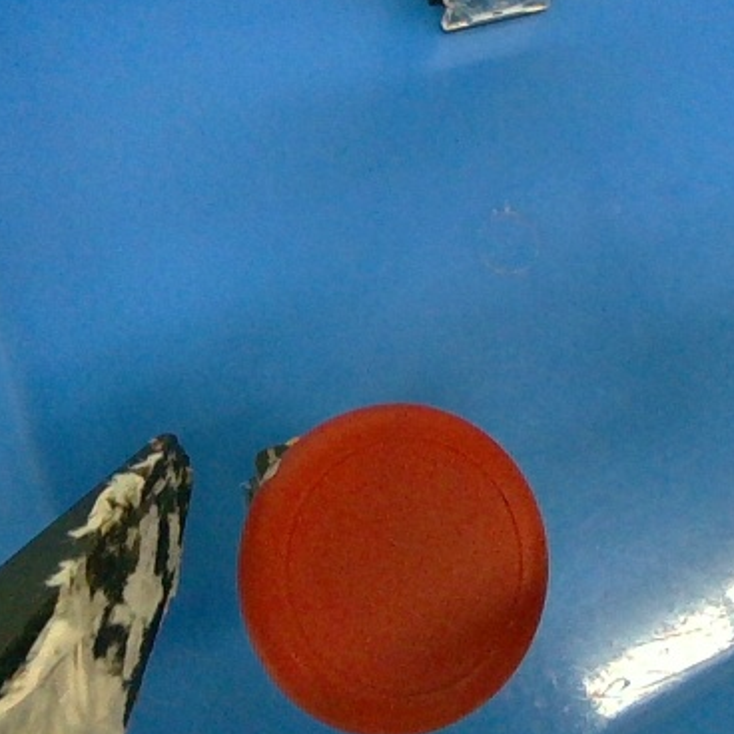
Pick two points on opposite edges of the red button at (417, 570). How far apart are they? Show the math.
True size ≈ 3.7 cm
Edges: (238, 570), (549, 570)
Apparent size = 549 - 238 = 311 px
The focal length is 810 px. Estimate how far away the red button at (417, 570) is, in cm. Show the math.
Distance from the camera = focal length × true size / apparent size = 810 × 3.7 / 311 = 9.6 cm
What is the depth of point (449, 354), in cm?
18.3
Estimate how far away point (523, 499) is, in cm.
10.2
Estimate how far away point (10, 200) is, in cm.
17.2
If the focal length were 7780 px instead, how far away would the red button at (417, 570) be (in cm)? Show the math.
Distance from the camera = focal length × true size / apparent size = 7780 × 3.7 / 311 = 92.6 cm
